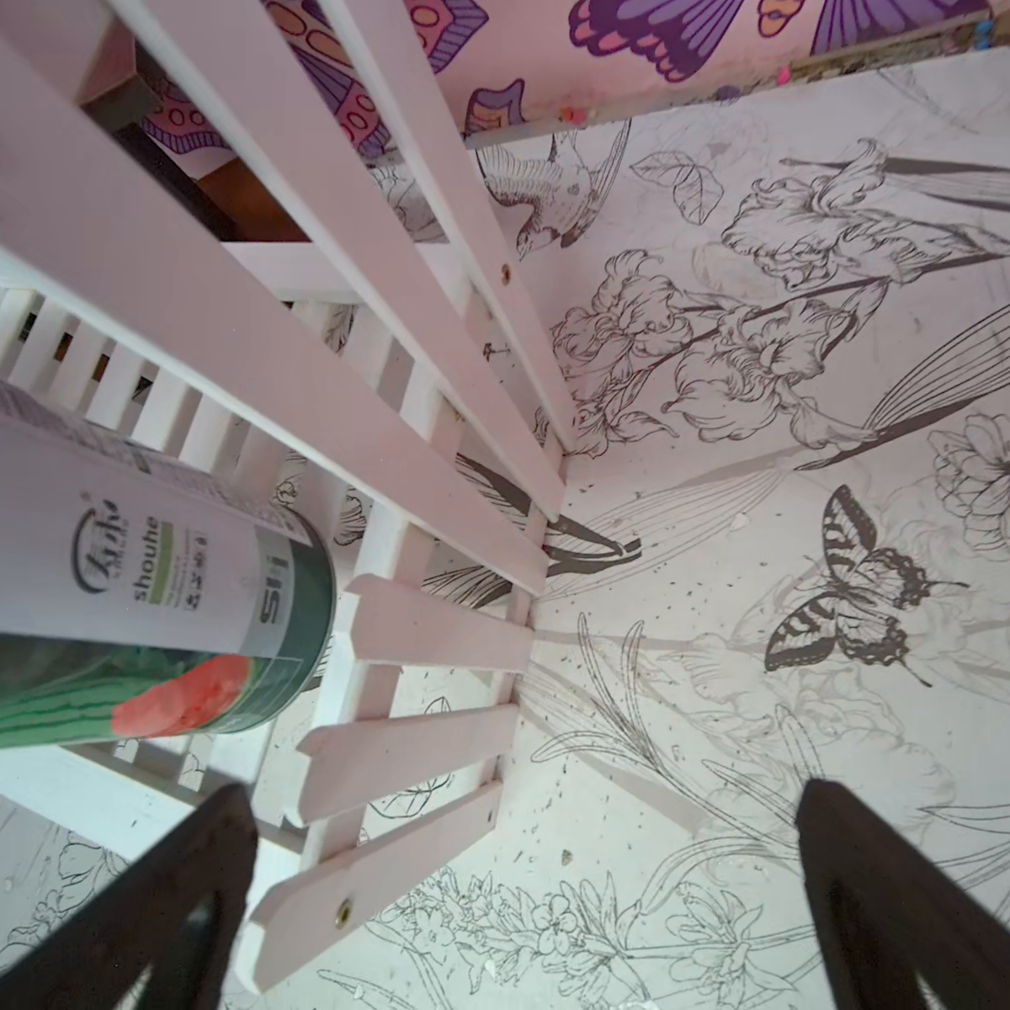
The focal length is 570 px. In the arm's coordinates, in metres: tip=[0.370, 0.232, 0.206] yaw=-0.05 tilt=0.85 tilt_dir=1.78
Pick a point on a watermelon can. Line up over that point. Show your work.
Watermelon can: pixel (0, 580)
Spot straight below the gripper: (646, 757)
Offset right in the image: about -0.086 m
Offset up in the image: about 0.035 m
Image right, in the arm's axes = (cos(yaw), sin(yaw)) = (cos(-0.05), sin(-0.05)) = (0.999, -0.050)
Image up, in the arm's axes = (-sin(yaw), cos(yaw)) = (0.050, 0.999)
Move = offset right * image right + offset up * image up = -0.086 * (0.999, -0.050) + 0.035 * (0.050, 0.999) = (-0.084, 0.039) m
New position = tip + move = (0.370, 0.232) + (-0.084, 0.039) = (0.286, 0.271) m
Distance to move = sqrt((-0.084)^2 + 0.039^2) = 0.093 m
Lined up to begin with (within 0.02 m)? 0.093 >= 0.02, so no
